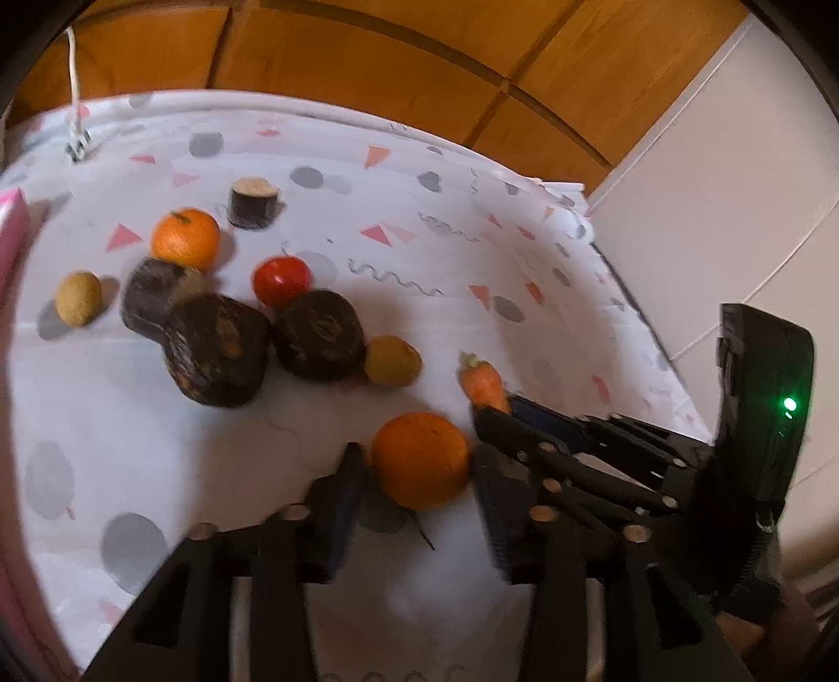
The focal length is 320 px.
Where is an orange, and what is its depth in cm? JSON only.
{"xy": [420, 453], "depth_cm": 10.6}
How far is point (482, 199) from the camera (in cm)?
35.5
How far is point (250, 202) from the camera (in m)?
0.161
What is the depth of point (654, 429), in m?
0.148
